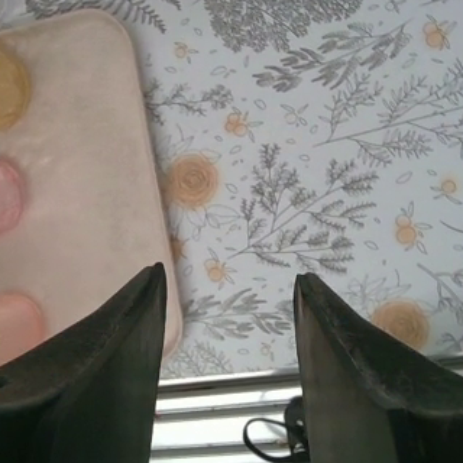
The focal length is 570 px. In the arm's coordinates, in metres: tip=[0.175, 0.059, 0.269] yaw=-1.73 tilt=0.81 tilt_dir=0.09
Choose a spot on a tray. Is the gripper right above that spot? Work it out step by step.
Tray: at (96, 154)
Going straight down, the gripper lands at: (325, 204)
Offset right in the image ~ -0.172 m
Offset up in the image ~ 0.034 m
Image right, in the arm's axes = (cos(yaw), sin(yaw)) = (cos(-1.73), sin(-1.73)) = (-0.159, -0.987)
Image up, in the arm's axes = (-sin(yaw), cos(yaw)) = (0.987, -0.159)
Move = offset right * image right + offset up * image up = -0.172 * (-0.159, -0.987) + 0.034 * (0.987, -0.159) = (0.061, 0.164) m
New position = tip + move = (0.175, 0.059) + (0.061, 0.164) = (0.236, 0.223) m
Length of the move = sqrt(0.061**2 + 0.164**2) = 0.175 m
Lined up (within 0.02 m)? 0.175 >= 0.02, so no
